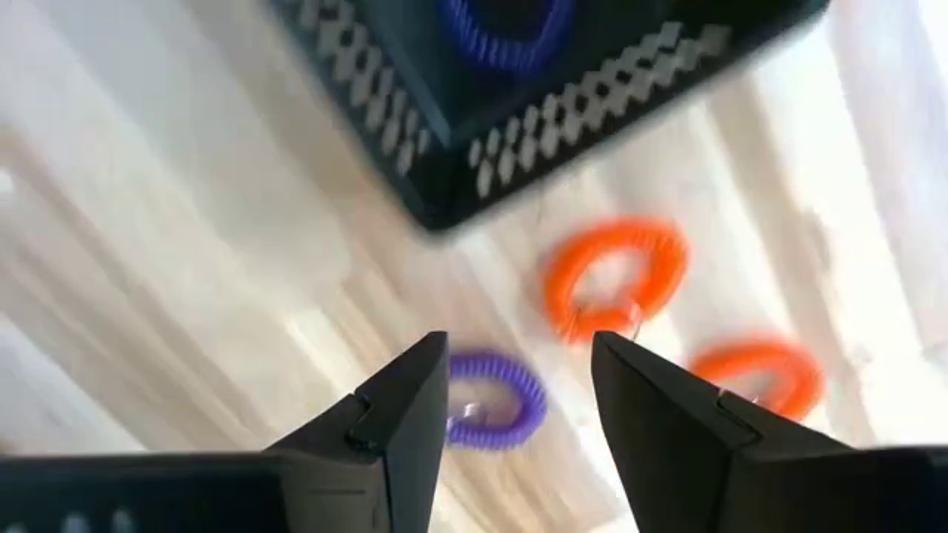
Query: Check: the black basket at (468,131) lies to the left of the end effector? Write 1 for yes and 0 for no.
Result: 1
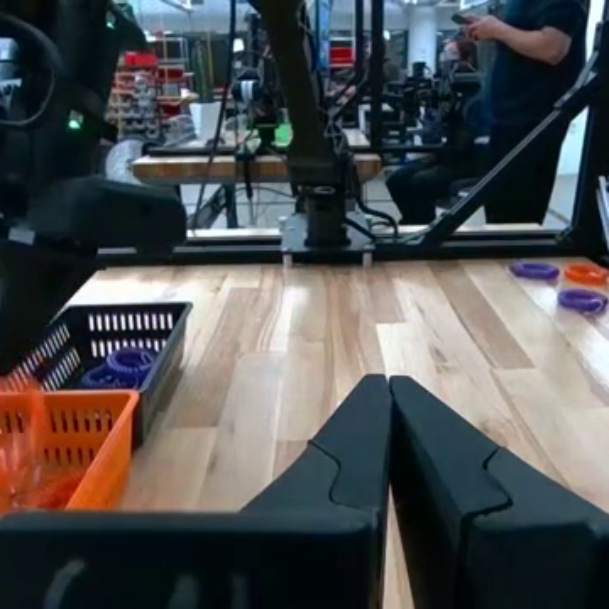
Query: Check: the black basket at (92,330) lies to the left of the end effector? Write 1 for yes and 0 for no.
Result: 1
